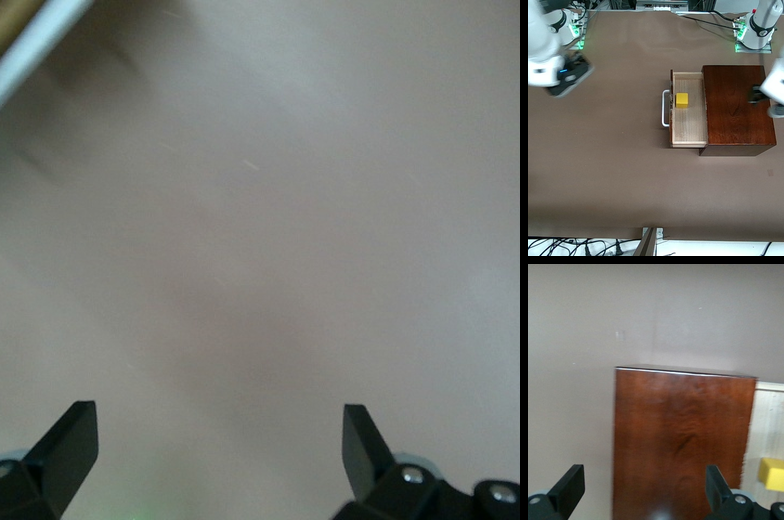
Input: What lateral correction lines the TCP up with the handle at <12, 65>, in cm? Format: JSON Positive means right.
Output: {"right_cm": -19.4}
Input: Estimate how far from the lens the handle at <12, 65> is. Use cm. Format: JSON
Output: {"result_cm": 35.9}
